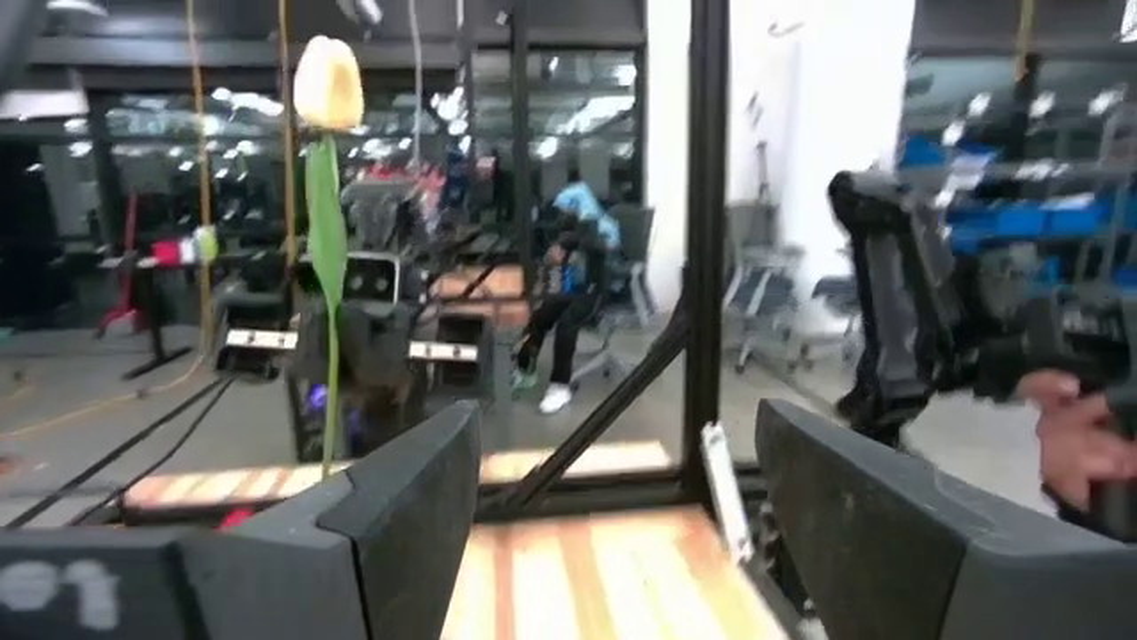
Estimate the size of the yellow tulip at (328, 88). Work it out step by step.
Real size ~ 4.6 cm
Edges: (328, 38), (328, 128)
Size in pixels = 128 - 38 = 90 px
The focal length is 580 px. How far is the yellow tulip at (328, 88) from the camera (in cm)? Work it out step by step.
Depth = focal length * real size / size in pixels = 580 * 4.6 / 90 = 29.6 cm
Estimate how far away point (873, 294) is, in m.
0.71
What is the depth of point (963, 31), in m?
4.39
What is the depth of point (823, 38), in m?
4.15
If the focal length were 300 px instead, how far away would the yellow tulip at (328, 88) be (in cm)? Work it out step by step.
Depth = focal length * real size / size in pixels = 300 * 4.6 / 90 = 15.3 cm
